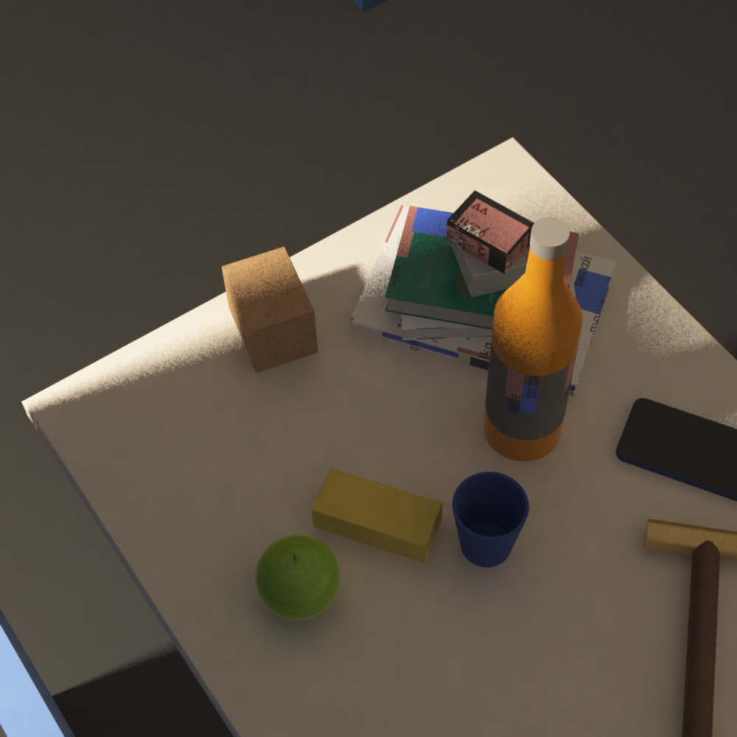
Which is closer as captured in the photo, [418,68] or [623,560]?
[623,560]

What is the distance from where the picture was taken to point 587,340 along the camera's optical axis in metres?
1.39

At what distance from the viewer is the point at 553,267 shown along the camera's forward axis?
44.15 inches

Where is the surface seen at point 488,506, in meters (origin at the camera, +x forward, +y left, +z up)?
(1.278, -0.110, -0.126)

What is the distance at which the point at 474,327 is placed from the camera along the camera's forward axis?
1.38 metres

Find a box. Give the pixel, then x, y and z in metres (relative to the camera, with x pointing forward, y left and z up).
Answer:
(377, 514), at (1.269, -0.008, -0.133)

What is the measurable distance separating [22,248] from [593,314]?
49.02 inches

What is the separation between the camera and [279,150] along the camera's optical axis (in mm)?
2453

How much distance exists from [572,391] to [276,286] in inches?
12.09

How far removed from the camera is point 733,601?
4.112 feet

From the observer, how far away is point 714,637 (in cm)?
121.3

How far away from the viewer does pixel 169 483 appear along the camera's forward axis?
4.362 feet

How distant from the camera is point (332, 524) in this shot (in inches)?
50.45

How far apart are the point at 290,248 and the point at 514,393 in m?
1.14

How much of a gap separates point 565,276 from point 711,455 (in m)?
0.22

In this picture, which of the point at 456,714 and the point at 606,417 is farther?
the point at 606,417

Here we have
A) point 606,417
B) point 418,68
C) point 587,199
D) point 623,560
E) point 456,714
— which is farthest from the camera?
point 418,68

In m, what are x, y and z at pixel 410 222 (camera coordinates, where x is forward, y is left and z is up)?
(1.420, -0.043, 0.148)
